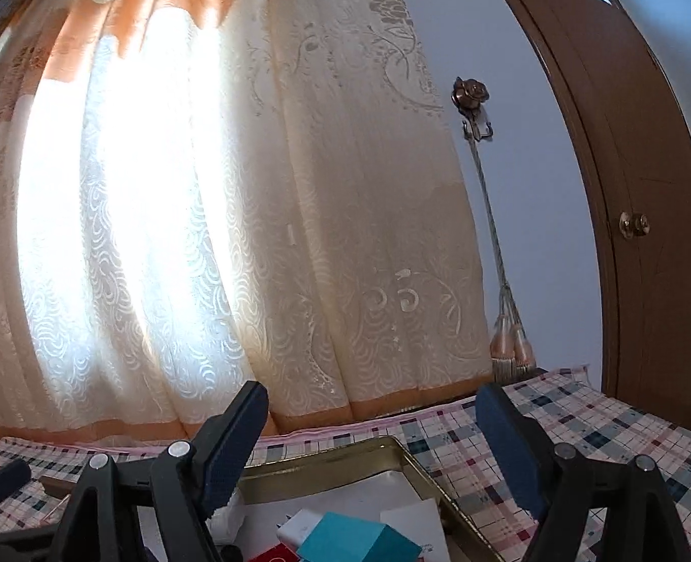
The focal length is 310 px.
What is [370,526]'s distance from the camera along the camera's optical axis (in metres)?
0.123

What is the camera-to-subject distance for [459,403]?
0.364 m

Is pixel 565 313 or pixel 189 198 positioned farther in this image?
pixel 565 313

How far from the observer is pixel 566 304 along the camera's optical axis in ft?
1.532

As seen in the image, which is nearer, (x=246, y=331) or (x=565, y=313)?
(x=246, y=331)

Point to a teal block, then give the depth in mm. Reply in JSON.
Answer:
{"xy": [359, 556], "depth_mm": 106}

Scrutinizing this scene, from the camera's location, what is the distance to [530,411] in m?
0.295

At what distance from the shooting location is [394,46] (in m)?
0.341

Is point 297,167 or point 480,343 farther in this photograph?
point 480,343

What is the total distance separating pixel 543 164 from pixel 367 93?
0.356 meters

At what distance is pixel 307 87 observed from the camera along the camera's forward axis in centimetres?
33.9

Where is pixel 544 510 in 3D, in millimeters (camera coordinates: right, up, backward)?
(45, -53, -46)

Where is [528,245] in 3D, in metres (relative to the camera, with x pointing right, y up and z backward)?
(0.302, 0.063, -0.454)

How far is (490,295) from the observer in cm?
44.1

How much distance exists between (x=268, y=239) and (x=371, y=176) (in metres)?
0.142

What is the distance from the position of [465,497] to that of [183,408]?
1.224ft

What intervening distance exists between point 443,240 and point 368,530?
327 mm

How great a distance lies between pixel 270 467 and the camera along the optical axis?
0.232 metres
